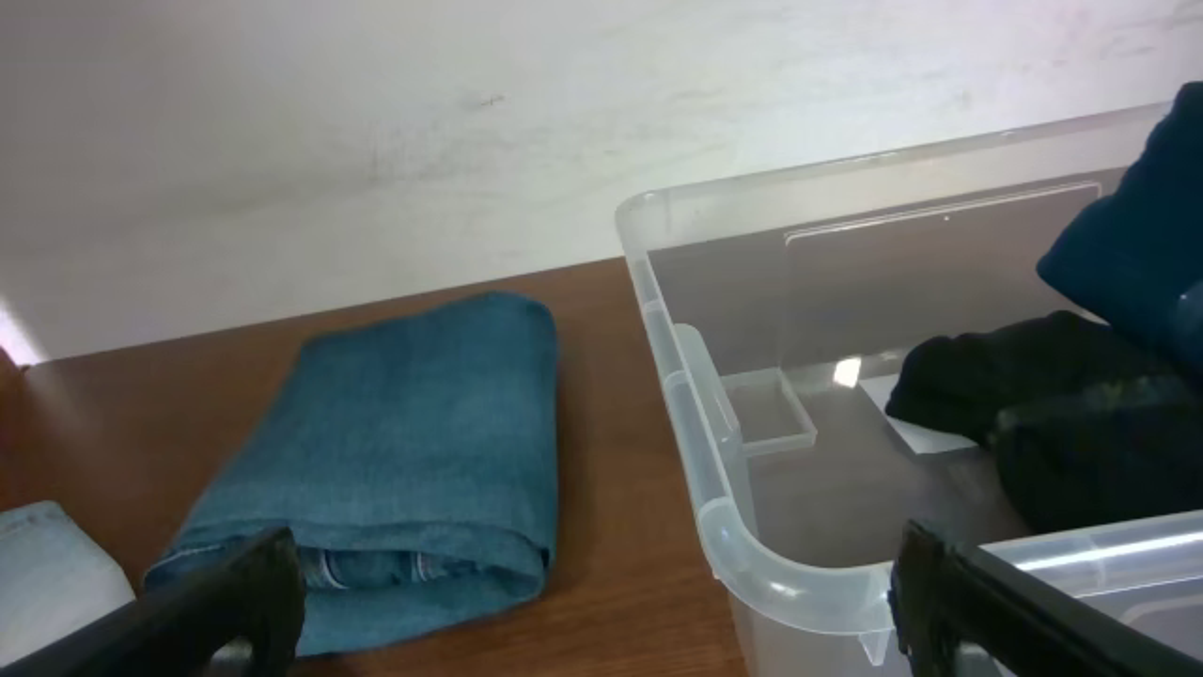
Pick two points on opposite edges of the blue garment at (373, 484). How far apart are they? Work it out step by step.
True size: about 19.0 cm
Edge pixels: (180, 534), (555, 438)
Apparent size = sqrt((555 - 180)^2 + (534 - 438)^2) = 387 px
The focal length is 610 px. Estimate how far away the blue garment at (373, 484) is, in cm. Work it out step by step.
Distance = focal length * true size / apparent size = 610 * 19.0 / 387 = 29.9 cm
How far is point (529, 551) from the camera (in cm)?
27.8
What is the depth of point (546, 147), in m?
0.573
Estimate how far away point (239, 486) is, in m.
0.307
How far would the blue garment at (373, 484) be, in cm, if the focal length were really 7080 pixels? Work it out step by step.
Distance = focal length * true size / apparent size = 7080 * 19.0 / 387 = 347.6 cm
